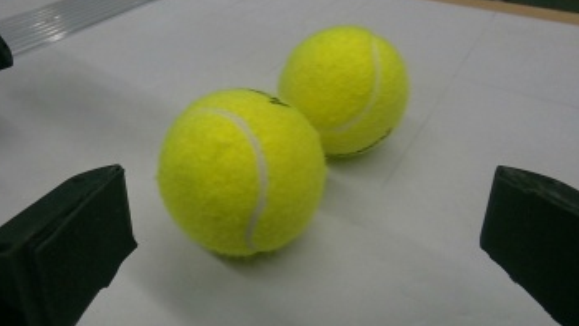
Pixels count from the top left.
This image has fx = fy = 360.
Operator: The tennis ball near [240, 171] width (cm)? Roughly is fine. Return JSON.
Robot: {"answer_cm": 6}
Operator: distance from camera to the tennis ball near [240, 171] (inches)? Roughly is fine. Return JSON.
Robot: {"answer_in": 5}
